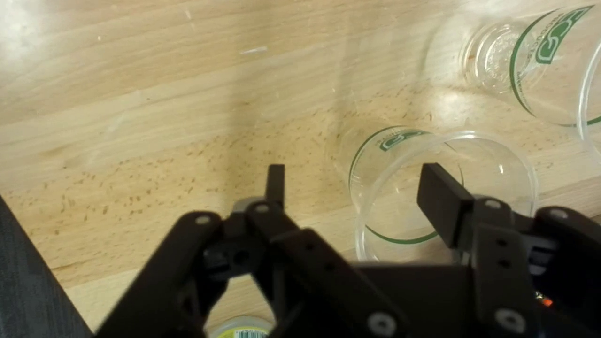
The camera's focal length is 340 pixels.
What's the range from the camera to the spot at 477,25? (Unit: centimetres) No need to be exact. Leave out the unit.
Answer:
25
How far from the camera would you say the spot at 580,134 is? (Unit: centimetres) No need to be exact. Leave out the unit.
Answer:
29
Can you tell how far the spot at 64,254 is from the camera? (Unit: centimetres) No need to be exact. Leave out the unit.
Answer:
27
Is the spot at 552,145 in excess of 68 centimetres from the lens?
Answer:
No
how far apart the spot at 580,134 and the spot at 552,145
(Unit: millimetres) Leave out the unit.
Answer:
25
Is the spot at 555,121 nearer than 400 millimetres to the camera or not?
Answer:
Yes
